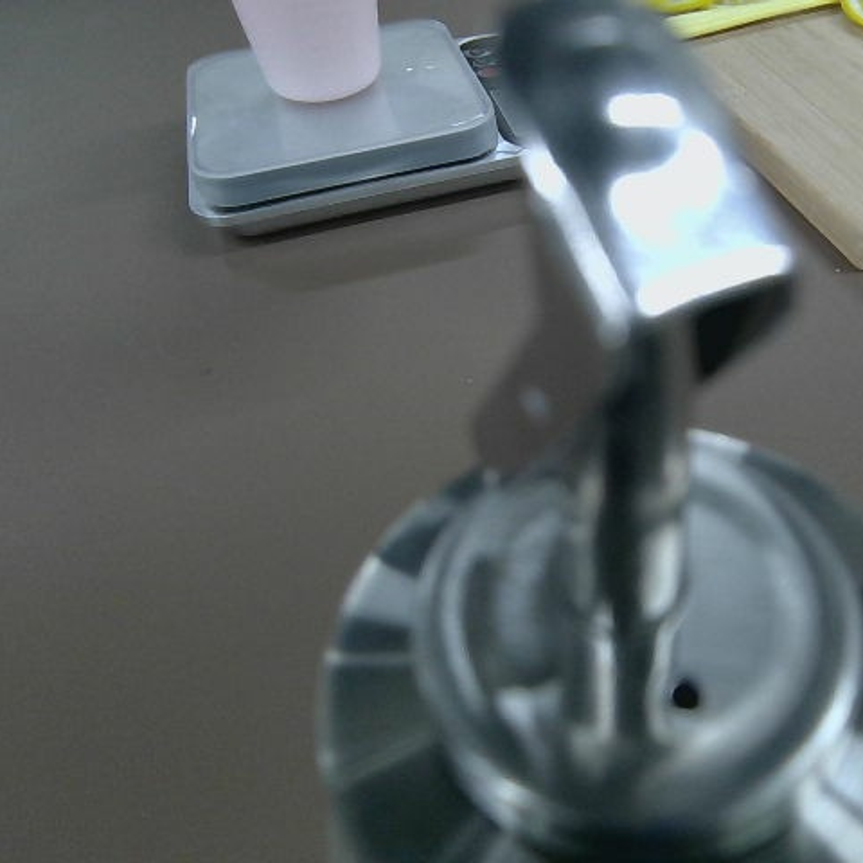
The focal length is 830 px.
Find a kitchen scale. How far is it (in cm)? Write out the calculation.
Position in the image: (279, 162)
Endpoints: (187, 154), (493, 92)
Span in the image = sqrt((493 - 187)^2 + (154 - 92)^2) = 312 px
Physical span ≈ 14.8 cm
Depth = focal length * physical span / span in the image = 830 * 14.8 / 312 = 39.4 cm
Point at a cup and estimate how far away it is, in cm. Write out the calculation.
Position in the image: (315, 45)
Endpoints: (254, 51), (380, 51)
Span in the image = 380 - 254 = 126 px
Physical span ≈ 5.9 cm
Depth = focal length * physical span / span in the image = 830 * 5.9 / 126 = 38.9 cm
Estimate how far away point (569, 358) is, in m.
0.102
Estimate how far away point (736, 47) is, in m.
0.478
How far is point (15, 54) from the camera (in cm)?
58.0
